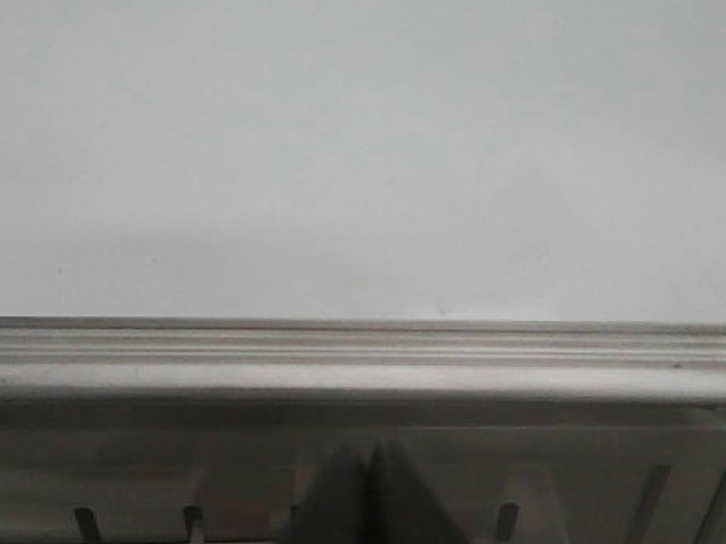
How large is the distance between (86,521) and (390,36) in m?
0.213

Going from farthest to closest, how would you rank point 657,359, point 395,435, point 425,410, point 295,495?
point 295,495, point 395,435, point 425,410, point 657,359

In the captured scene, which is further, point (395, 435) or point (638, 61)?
point (395, 435)

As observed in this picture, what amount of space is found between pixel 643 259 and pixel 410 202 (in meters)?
0.058

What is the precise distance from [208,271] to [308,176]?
34 mm

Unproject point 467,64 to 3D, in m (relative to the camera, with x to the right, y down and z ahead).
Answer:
(0.026, -0.052, 0.200)

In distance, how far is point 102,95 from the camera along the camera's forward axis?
19.9 centimetres

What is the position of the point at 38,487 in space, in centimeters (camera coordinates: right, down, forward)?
(-11.7, 7.7, 29.1)

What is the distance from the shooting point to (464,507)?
29.6 centimetres

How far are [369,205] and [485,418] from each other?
0.063 m

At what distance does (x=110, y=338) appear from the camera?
19.4 cm

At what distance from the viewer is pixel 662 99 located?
19.9 cm

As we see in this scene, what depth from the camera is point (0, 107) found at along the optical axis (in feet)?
0.650

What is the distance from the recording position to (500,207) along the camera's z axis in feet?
0.647

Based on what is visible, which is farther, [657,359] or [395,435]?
[395,435]

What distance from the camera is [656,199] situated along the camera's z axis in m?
0.197

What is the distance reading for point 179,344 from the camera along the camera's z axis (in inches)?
7.61

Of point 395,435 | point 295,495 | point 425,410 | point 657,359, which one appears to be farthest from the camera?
point 295,495

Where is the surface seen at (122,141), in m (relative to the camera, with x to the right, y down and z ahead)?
(-0.059, -0.032, 0.198)

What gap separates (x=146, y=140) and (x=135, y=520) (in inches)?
6.51

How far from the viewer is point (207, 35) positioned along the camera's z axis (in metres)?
0.200

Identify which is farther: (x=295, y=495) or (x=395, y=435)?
(x=295, y=495)

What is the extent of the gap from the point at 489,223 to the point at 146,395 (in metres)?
0.092
